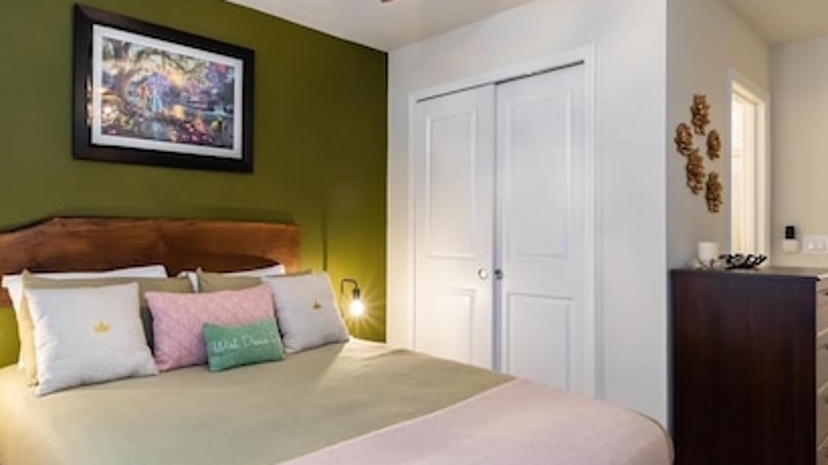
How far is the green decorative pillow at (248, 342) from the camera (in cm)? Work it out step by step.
Opposite edges: (204, 349), (281, 336)
Real size: about 32.2 cm
Apparent size = sqrt((281 - 204)^2 + (349 - 336)^2) = 78 px
Focal length: about 550 px
Distance = focal length * real size / apparent size = 550 * 32.2 / 78 = 227.1 cm
